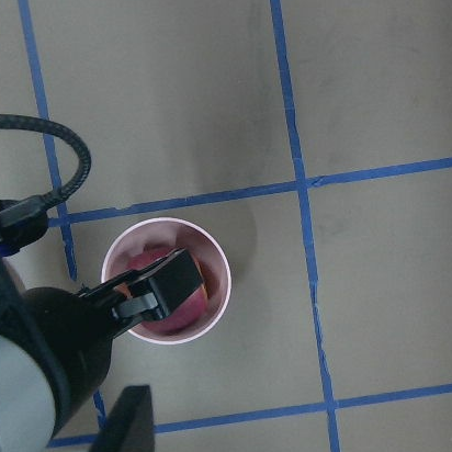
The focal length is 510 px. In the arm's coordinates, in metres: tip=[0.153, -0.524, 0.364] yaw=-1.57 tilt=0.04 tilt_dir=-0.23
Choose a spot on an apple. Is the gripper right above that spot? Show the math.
Apple: pixel (196, 305)
Going straight down, the gripper lands at: (278, 244)
Error right in the image ~ -0.082 m
Error up in the image ~ -0.055 m
Image right, in the arm's axes = (cos(yaw), sin(yaw)) = (cos(-1.57), sin(-1.57)) = (0.001, -1.000)
Image up, in the arm's axes = (-sin(yaw), cos(yaw)) = (1.000, 0.001)
Move = error right * image right + error up * image up = -0.082 * (0.001, -1.000) + (-0.055) * (1.000, 0.001) = (-0.055, 0.082) m
Goal = tip + move = (0.153, -0.524) + (-0.055, 0.082) = (0.098, -0.442) m
Length of the move = sqrt((-0.055)**2 + 0.082**2) = 0.099 m
Lined up (within 0.02 m)? 0.099 >= 0.02, so no
